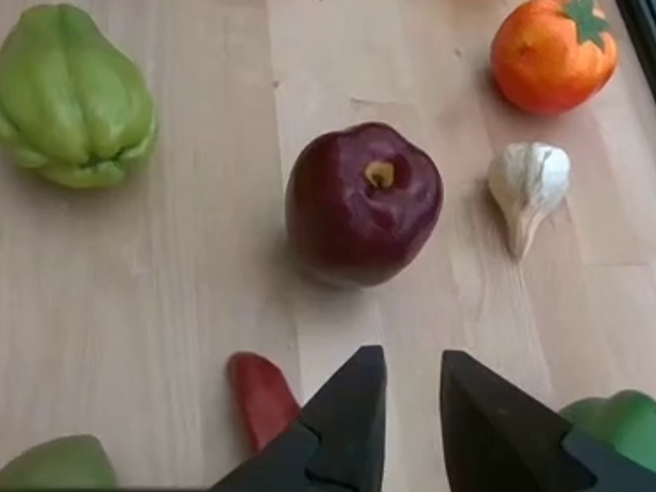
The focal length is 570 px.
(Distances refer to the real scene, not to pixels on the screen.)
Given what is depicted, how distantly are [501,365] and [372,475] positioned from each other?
0.838 ft

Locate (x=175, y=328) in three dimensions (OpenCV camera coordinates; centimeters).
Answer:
(-7.2, 3.9, 27.5)

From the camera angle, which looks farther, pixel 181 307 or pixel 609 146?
pixel 609 146

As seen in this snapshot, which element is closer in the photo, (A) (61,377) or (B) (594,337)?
(A) (61,377)

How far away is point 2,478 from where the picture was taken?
211mm

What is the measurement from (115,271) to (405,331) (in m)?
0.15

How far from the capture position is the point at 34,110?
0.25 m

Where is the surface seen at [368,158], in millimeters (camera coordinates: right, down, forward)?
(18, -37, 248)

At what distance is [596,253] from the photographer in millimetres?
357

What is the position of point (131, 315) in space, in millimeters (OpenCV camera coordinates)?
(-91, 33, 273)

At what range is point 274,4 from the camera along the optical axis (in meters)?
0.38

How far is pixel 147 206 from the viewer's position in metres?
0.30

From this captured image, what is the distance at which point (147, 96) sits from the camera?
27.8 centimetres

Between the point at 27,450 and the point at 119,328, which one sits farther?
the point at 119,328

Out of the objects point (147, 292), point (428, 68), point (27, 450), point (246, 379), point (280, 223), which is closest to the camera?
point (27, 450)

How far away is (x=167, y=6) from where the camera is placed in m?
0.36

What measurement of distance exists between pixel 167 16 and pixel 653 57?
1.210ft

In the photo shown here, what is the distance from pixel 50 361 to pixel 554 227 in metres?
0.29

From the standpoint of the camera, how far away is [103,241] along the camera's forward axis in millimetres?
285

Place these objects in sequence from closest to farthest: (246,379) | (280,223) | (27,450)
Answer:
(27,450) → (246,379) → (280,223)

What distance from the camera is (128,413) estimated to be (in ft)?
0.83

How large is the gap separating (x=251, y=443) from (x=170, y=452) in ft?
0.13

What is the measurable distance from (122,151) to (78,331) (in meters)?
0.08
